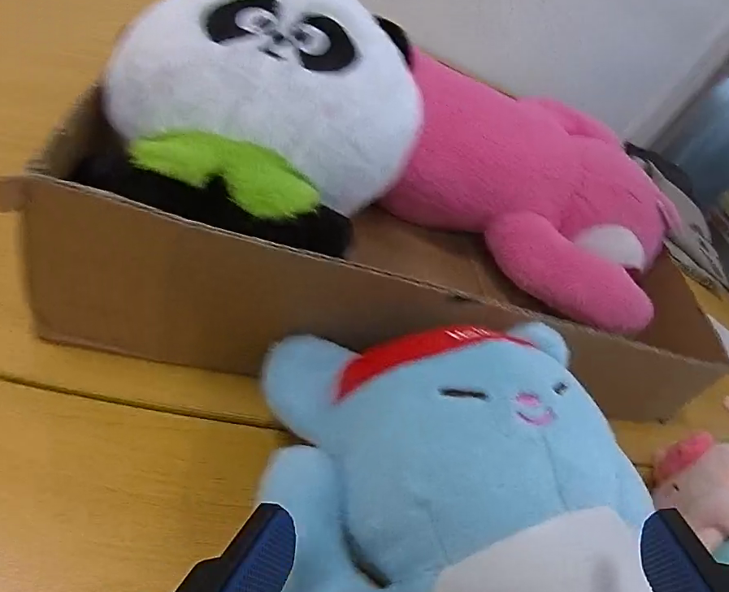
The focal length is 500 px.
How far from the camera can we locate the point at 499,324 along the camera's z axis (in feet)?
0.706

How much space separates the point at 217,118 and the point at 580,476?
7.85 inches

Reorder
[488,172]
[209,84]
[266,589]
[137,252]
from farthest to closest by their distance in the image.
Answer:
[488,172] > [209,84] > [137,252] > [266,589]

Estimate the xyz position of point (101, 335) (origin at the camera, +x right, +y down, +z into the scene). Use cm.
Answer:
(-11.9, 1.3, 20.1)

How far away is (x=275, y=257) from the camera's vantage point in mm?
181

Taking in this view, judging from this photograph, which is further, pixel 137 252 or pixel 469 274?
pixel 469 274

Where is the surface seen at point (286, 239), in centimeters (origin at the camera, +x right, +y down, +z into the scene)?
(-3.5, -2.5, 22.0)

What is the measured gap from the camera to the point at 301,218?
0.225 meters

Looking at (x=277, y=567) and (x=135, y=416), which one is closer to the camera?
(x=277, y=567)

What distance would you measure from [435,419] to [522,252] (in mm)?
209

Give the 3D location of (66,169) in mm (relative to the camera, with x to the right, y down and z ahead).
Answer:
(-131, -58, 184)

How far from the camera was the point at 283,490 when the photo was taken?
159 millimetres

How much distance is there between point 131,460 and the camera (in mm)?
181

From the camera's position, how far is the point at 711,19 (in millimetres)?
726

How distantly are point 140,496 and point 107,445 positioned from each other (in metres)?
0.026

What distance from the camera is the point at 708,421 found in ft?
1.273

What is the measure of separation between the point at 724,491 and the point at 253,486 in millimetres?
243

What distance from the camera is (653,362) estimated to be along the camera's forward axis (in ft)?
0.864

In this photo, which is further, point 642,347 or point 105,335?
point 642,347

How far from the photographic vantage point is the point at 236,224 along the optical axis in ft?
0.696

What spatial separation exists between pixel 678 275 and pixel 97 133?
0.432 metres

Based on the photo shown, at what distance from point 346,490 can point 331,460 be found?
14mm

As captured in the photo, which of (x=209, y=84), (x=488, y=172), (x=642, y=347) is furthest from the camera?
(x=488, y=172)
